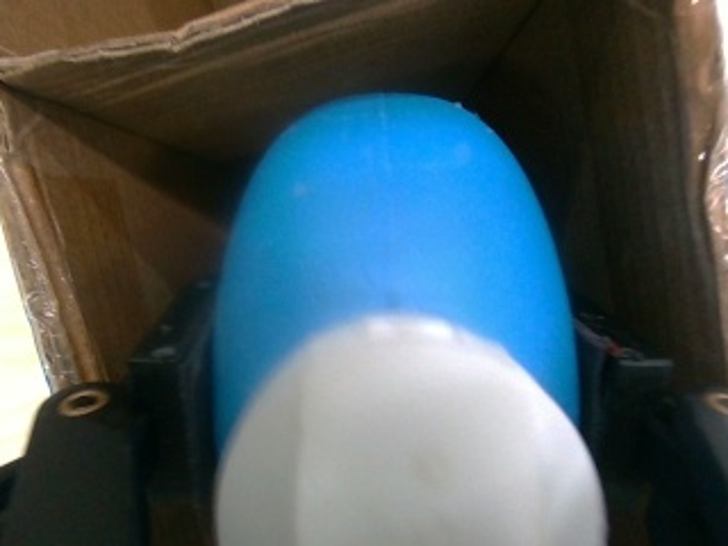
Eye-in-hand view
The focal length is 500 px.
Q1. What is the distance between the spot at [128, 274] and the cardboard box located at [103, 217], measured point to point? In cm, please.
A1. 1.4 centimeters

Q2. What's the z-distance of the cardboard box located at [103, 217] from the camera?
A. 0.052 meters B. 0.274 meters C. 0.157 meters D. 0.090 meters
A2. D

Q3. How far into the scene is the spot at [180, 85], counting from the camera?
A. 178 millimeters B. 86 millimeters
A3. B

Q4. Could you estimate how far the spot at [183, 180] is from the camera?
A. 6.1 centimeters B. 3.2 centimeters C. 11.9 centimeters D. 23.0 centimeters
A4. C

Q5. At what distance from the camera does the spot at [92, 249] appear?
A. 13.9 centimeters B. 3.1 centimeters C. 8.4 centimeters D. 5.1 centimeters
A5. C

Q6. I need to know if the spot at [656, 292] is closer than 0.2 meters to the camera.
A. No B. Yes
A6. B

